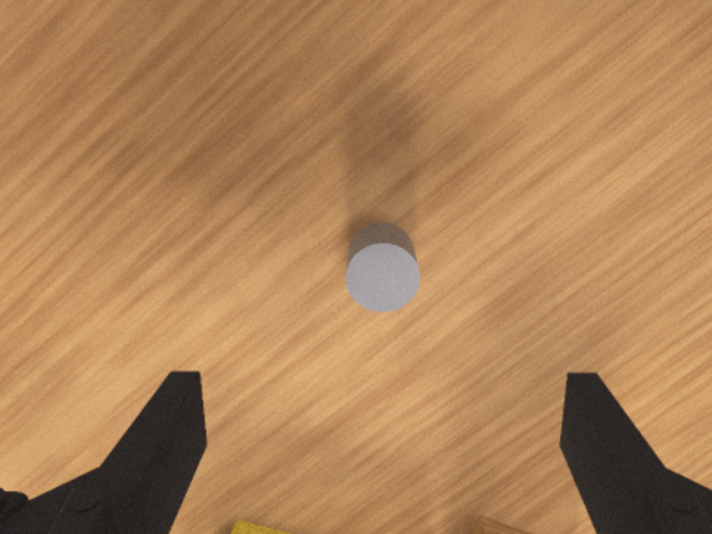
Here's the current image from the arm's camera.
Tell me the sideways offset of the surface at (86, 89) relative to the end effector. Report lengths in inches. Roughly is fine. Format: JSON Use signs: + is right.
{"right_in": -5}

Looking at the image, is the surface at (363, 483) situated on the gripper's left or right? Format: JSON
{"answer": "left"}

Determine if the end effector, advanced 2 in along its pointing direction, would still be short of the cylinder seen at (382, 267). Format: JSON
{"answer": true}

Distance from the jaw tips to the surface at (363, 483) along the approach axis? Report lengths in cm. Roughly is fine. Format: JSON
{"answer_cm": 13}

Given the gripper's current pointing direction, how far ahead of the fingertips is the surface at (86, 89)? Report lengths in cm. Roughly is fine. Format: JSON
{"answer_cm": 13}

